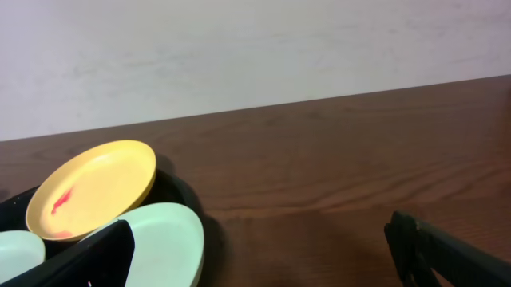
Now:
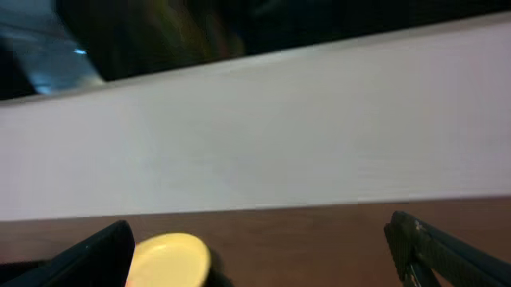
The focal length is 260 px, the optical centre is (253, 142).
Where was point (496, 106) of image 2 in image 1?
out of view
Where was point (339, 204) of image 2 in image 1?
[293, 102]
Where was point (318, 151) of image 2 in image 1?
[271, 45]
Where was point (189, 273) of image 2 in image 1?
[136, 177]
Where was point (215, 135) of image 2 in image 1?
[149, 29]
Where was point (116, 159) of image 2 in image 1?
[31, 68]
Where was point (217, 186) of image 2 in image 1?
[162, 91]
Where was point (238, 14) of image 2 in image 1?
out of view
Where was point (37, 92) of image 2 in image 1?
out of view
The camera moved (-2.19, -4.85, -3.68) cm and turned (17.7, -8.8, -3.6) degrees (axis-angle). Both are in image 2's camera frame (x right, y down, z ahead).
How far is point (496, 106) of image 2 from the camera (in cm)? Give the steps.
Same point in image 1: out of view, so can't triangulate
Depth ≈ 51.9 cm
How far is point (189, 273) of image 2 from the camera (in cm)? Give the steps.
Same point in image 1: (136, 177)
Lens distortion: small
Without the rotation = (136, 177) rotated by (-17.7, 8.8, 3.6) degrees = (169, 254)
Parallax in x = 169 - 189 = -20 px
Pixels from centre = 169 - 253 = -84 px
Depth = (focal length · move right - pixels from centre · move ahead) / parallax = (260 · (-2.19) - (-84) · (-3.68)) / (-20) = (-569.4 - 309.12) / (-20) = -878.52 / (-20) = 43.9 cm
